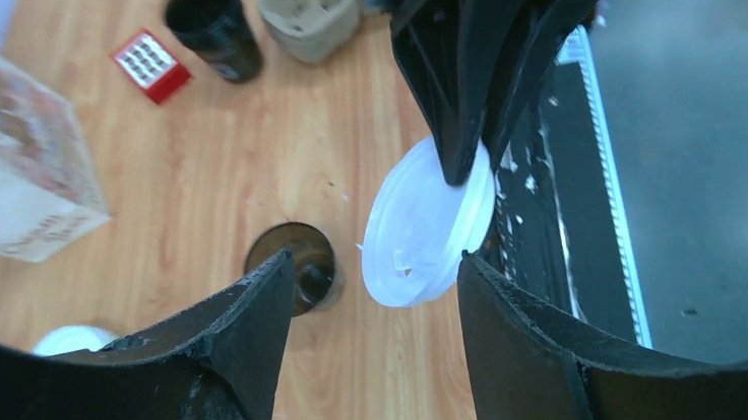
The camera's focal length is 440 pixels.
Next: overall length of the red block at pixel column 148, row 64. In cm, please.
I'd guess 9.6cm.

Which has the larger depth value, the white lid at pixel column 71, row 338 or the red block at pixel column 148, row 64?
My answer is the red block.

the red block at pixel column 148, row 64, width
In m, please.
Probably around 0.061m.

